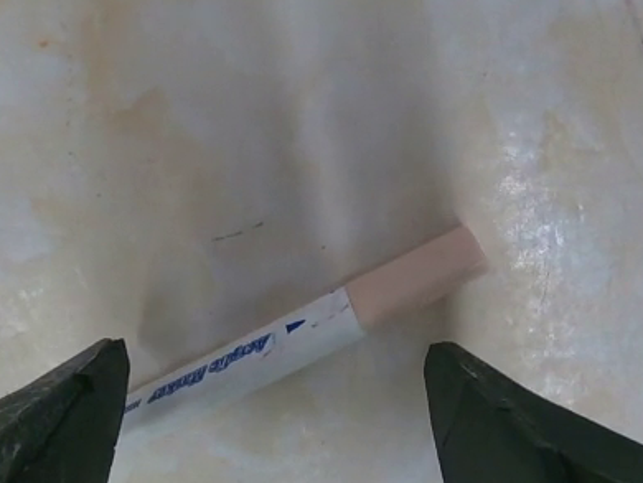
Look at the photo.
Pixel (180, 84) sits 14.5 centimeters from the camera.
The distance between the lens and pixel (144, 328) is 15.6 centimeters.
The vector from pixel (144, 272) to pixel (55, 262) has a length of 2.2 centimeters.
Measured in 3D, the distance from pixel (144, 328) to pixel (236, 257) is 2.9 centimeters.
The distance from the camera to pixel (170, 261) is 15.2 centimeters.
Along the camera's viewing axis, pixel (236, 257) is 15.2 centimeters out.
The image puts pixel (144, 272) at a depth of 15.3 centimeters.
